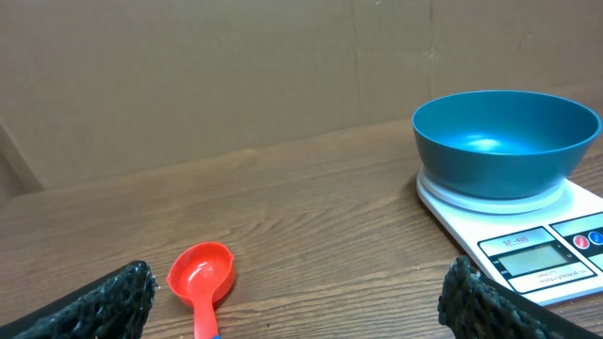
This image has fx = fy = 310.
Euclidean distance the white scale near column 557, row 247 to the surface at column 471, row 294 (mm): 258
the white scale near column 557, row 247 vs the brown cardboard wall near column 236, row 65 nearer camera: white scale
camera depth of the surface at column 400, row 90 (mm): 603
